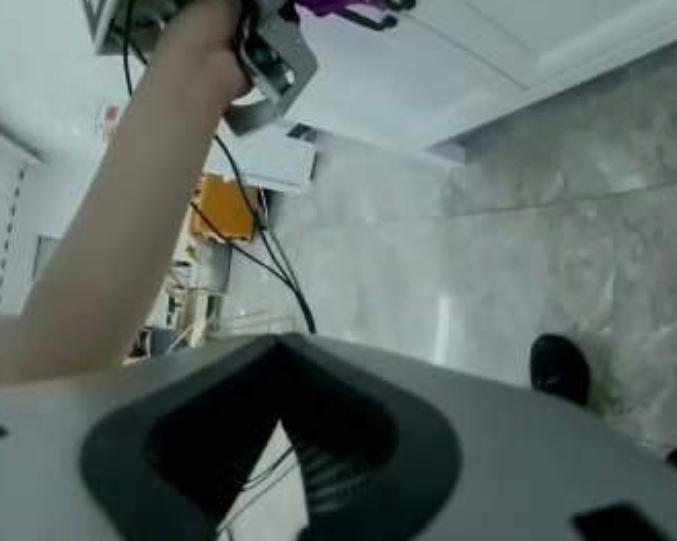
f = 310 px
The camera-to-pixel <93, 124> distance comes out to one thousand seventy-nine millimetres.
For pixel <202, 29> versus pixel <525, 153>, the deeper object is pixel <525, 153>.
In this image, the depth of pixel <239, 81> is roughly one hundred sixty-seven millimetres.
